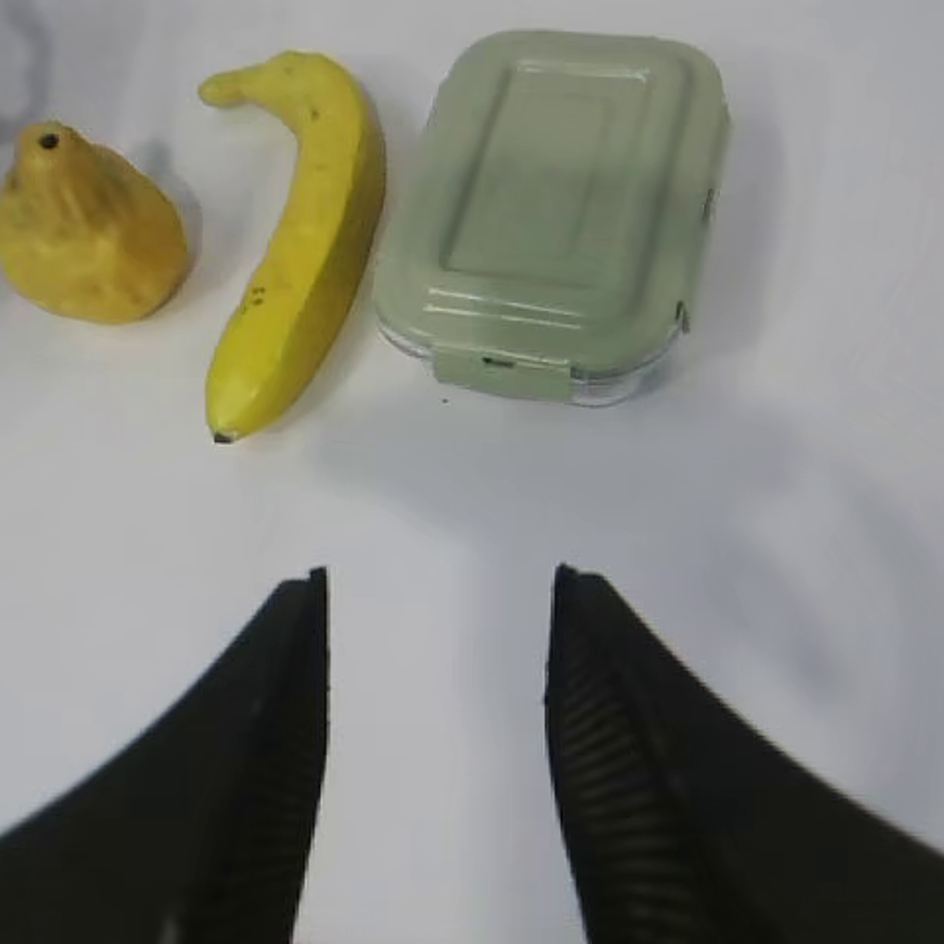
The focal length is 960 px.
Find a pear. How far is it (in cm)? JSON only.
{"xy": [87, 235], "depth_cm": 35.5}
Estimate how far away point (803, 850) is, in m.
0.066
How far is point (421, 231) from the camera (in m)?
0.327
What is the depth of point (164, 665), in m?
0.332
